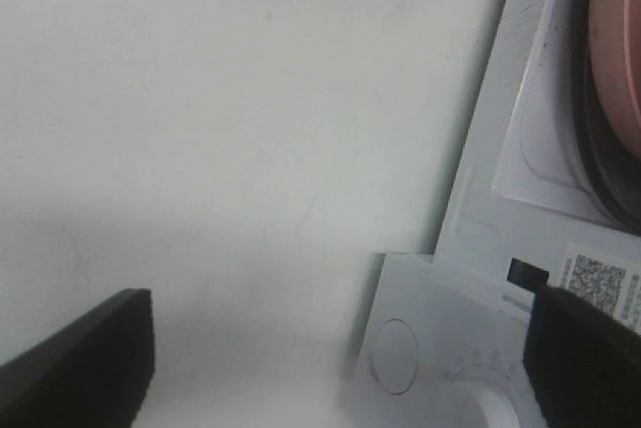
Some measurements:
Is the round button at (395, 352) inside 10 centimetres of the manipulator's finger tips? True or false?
False
